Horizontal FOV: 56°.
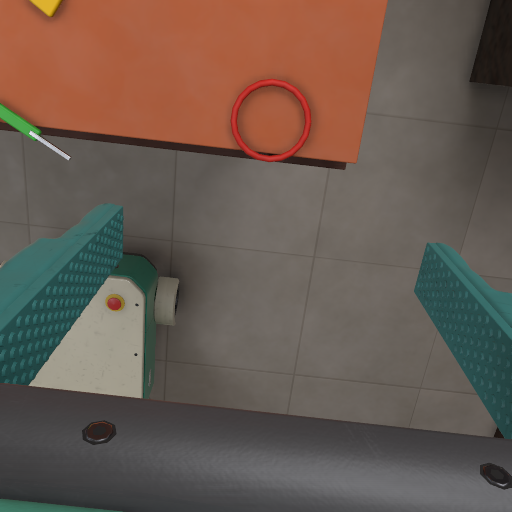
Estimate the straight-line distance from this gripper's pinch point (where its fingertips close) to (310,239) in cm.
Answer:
113.6

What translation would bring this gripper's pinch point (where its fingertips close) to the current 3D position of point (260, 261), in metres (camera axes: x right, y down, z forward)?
(0.006, 0.018, 1.155)

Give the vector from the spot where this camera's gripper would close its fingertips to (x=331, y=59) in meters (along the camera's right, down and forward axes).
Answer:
(0.070, -0.199, 0.287)

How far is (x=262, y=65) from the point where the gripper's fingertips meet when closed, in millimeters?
349

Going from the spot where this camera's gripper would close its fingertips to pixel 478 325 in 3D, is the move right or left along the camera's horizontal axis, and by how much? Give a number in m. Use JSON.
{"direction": "right", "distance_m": 0.063}

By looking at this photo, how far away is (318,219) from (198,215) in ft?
1.074

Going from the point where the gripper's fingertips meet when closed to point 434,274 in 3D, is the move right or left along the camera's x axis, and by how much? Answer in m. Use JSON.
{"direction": "right", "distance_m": 0.064}

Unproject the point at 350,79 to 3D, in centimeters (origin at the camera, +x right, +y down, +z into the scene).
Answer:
(9.8, -18.4, 50.2)

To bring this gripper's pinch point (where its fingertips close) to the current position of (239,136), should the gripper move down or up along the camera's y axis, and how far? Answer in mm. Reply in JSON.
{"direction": "up", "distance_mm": 126}

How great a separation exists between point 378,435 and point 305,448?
0.013 meters

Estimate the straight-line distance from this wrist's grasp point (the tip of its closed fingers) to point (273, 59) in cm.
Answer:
35.1

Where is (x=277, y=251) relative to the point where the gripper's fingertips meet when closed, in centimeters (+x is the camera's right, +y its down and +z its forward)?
(5.3, -1.0, 114.2)

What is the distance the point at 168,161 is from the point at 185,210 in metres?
0.138

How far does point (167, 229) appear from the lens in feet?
4.373

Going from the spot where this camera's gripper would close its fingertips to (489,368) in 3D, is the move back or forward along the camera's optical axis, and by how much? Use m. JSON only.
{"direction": "back", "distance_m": 0.065}

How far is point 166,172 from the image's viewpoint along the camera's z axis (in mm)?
1273

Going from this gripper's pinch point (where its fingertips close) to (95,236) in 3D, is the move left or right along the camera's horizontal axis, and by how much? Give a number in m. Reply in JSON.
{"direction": "left", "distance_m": 0.064}

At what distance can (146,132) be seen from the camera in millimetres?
527

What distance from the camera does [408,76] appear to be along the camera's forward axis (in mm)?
1170

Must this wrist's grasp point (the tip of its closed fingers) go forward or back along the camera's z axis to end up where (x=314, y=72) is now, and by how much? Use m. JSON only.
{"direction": "forward", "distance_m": 0.292}
